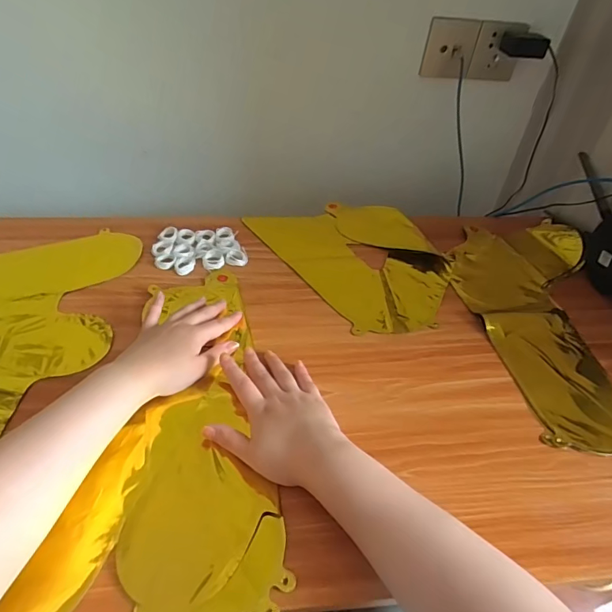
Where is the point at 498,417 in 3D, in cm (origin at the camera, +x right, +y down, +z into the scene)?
(20.9, 12.1, 47.4)

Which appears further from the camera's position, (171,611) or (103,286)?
(103,286)

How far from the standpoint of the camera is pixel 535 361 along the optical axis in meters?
0.541

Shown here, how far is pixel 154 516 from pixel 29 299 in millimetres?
350

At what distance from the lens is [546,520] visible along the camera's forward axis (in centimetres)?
40.2

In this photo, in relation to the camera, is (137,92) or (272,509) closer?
(272,509)

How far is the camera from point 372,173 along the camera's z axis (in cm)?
87.3

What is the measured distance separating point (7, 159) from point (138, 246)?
16.89 inches

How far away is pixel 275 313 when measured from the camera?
578mm

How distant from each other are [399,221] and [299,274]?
0.217 metres

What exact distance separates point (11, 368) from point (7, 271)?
0.181 meters

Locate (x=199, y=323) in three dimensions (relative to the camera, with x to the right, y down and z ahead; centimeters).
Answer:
(-12.8, 2.1, 52.0)

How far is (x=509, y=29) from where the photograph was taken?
720 millimetres

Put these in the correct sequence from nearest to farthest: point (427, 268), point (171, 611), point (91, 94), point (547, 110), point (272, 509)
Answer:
point (171, 611), point (272, 509), point (427, 268), point (547, 110), point (91, 94)

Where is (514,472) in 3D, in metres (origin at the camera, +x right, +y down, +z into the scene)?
(0.207, 0.165, 0.432)

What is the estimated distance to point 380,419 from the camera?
0.469 m

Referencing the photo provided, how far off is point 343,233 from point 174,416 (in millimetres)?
403

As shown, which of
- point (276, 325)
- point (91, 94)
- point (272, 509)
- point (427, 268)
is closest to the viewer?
point (272, 509)

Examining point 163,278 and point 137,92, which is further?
point 137,92

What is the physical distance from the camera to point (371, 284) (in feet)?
2.015

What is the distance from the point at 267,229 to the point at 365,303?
22.1 centimetres

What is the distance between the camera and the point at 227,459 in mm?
424

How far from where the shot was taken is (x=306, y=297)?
603 mm
